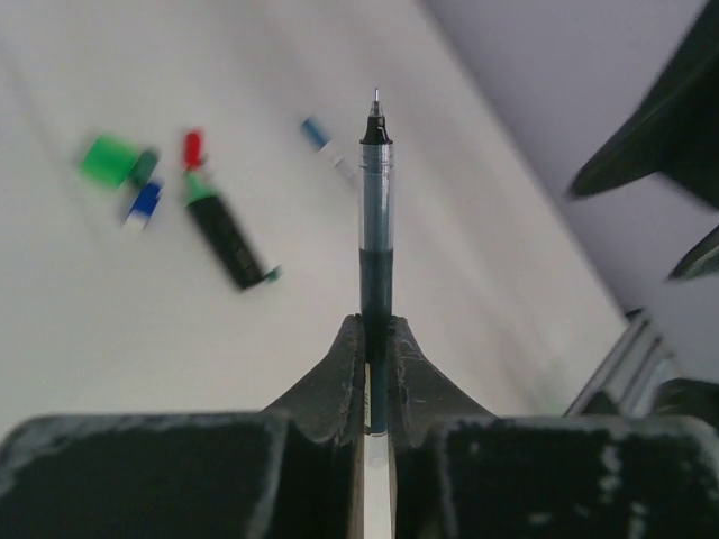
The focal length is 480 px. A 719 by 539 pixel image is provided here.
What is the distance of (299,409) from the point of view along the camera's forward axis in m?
0.079

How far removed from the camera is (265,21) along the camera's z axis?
0.499m

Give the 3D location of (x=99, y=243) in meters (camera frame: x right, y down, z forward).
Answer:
(-0.164, -0.017, 0.313)

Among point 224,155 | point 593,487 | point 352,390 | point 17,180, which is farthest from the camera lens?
point 224,155

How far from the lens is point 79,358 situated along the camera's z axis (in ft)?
0.914

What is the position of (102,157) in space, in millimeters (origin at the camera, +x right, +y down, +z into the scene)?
(-169, -74, 326)

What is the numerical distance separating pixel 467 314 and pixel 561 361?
0.465 ft

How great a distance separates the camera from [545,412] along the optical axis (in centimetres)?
47.8

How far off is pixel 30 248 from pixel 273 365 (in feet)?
0.533

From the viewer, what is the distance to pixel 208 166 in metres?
0.381

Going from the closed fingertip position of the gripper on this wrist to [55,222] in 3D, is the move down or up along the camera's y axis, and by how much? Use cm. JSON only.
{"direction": "up", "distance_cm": 4.7}

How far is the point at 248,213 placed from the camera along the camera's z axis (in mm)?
384

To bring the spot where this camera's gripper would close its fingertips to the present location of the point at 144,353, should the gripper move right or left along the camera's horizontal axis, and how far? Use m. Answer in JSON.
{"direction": "left", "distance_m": 0.136}

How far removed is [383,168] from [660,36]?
62.8 cm

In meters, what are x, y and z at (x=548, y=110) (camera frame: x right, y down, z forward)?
(0.273, -0.229, 0.680)

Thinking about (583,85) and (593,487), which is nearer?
(593,487)

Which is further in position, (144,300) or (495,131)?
(495,131)

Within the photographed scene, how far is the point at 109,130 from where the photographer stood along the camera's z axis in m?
0.351

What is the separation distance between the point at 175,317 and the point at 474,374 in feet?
0.883

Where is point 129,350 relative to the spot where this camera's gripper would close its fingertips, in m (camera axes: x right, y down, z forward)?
(-0.143, 0.031, 0.146)

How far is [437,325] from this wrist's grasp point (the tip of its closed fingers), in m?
0.306

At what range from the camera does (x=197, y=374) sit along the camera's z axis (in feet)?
1.017

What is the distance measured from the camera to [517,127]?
71.6 cm

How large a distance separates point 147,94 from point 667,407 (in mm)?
495

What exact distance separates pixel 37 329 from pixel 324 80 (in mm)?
360

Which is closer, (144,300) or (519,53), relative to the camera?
(144,300)

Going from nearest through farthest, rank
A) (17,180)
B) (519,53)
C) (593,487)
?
(593,487)
(17,180)
(519,53)
